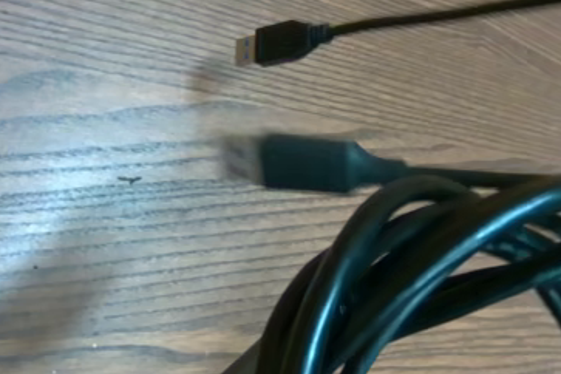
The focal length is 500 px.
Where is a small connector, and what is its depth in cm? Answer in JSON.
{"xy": [285, 42], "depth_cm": 27.5}
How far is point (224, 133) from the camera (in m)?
0.264
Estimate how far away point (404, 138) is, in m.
0.335
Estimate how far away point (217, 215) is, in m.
0.260
